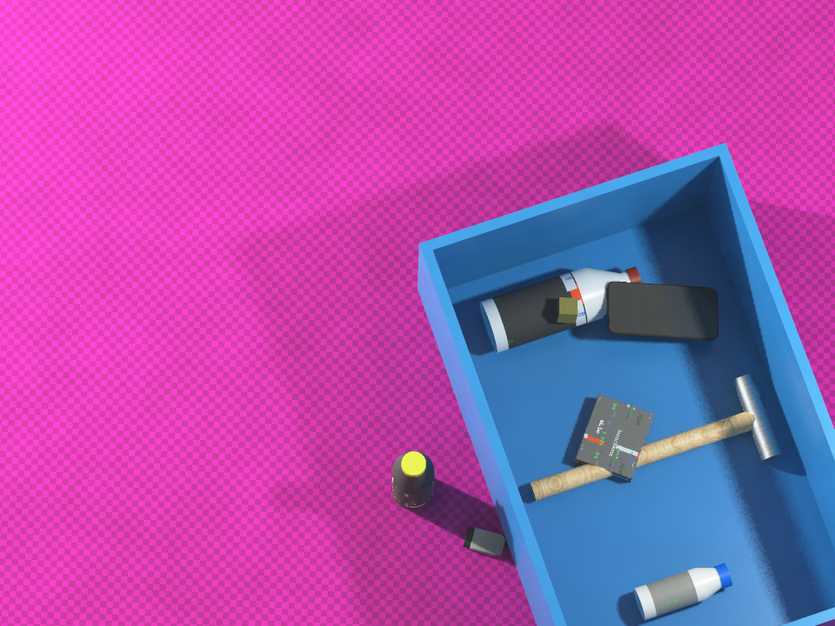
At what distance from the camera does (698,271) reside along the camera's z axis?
4.721 metres

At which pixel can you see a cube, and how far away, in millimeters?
[567, 309], 4611 millimeters

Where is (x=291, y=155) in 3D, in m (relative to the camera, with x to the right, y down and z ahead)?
(-0.163, -0.204, 4.759)

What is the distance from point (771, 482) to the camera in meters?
4.654

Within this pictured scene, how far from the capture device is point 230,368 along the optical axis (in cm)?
468.7

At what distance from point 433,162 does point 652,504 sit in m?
0.530

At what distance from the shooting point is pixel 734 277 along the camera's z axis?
4.703 metres

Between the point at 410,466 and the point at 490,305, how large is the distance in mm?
267

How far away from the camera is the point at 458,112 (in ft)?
15.665

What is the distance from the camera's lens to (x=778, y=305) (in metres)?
4.487

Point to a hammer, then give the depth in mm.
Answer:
(682, 442), 4639 mm

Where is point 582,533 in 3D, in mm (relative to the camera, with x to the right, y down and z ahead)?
(208, 278, 4635)

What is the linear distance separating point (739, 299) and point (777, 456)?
0.698ft

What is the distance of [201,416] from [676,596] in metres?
0.644

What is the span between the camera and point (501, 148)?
15.627 ft

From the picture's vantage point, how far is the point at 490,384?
4682 mm
